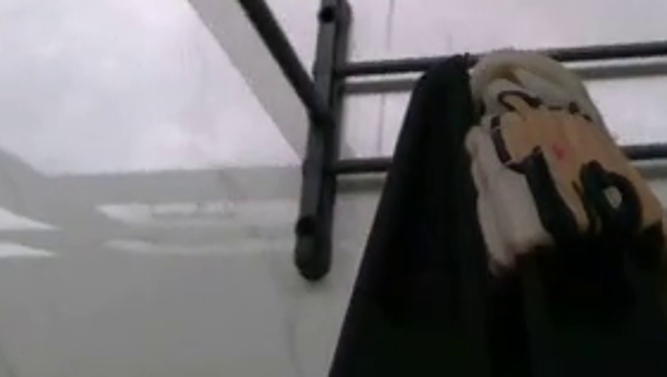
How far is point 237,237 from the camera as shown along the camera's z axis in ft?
3.182

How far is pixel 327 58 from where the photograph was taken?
100.9 centimetres

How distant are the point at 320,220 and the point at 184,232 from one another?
0.584ft

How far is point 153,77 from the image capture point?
108.6 cm

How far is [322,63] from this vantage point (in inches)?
39.67

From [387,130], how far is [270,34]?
0.723 ft

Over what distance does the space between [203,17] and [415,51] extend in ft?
1.032

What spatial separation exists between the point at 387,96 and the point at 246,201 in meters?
0.222

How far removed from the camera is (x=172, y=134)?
1045 mm

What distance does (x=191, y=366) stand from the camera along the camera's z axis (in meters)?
0.905

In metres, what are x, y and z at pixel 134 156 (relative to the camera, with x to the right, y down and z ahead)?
(-0.261, -0.044, 1.048)

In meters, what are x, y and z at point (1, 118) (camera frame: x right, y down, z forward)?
(-0.462, -0.100, 1.118)

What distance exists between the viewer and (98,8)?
3.781ft

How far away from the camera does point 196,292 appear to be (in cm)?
95.1

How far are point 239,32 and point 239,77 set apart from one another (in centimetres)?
7.3

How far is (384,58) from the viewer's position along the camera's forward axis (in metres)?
1.018

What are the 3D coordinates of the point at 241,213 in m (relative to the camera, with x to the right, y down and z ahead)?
(-0.113, 0.029, 0.982)

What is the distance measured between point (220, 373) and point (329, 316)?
0.439ft
